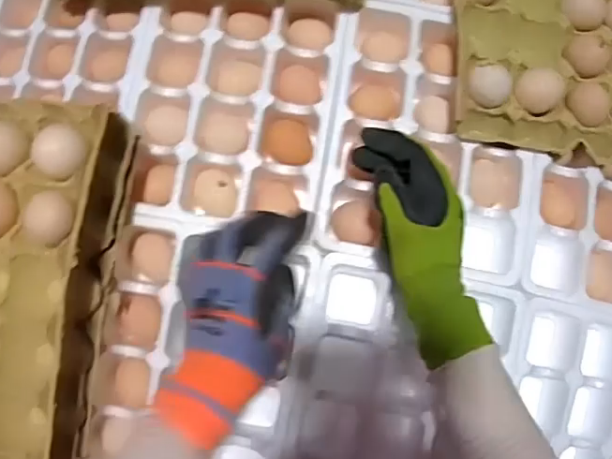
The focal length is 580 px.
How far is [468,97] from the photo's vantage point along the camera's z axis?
0.463 meters

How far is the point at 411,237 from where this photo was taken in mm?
402

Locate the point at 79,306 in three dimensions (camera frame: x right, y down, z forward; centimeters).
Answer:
(-17.1, 5.7, 41.0)

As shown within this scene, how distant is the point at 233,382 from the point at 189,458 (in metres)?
0.064

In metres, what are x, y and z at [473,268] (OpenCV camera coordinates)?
(0.146, 0.031, 0.484)

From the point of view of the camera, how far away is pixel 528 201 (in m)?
0.484

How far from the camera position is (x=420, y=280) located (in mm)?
398

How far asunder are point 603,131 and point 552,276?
0.451ft

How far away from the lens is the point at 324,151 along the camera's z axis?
1.603 feet

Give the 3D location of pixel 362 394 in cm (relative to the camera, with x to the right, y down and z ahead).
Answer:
(5.2, 14.2, 48.7)

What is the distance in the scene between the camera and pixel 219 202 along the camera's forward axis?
0.531m

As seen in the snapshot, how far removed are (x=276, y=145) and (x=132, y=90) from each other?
0.142 meters

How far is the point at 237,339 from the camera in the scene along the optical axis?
399 millimetres

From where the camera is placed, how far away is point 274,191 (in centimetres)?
52.4

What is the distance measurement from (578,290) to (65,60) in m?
0.541

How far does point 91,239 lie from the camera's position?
1.363 feet
